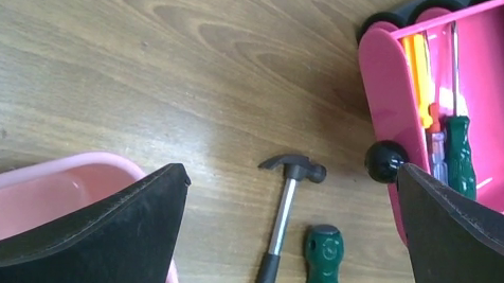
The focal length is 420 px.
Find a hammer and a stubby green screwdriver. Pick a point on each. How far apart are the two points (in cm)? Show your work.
Hammer: pixel (298, 167), depth ≈ 35.5 cm
Stubby green screwdriver: pixel (323, 252), depth ≈ 35.9 cm
Difference across the image ≈ 7.7 cm
Depth difference = 35.9 − 35.5 = 0.4 cm
Total distance = √(difference across the image² + depth difference²) = √(7.7² + 0.4²) = 7.7 cm
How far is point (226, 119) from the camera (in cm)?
32.6
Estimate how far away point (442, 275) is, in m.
0.103
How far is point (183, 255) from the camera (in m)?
0.297
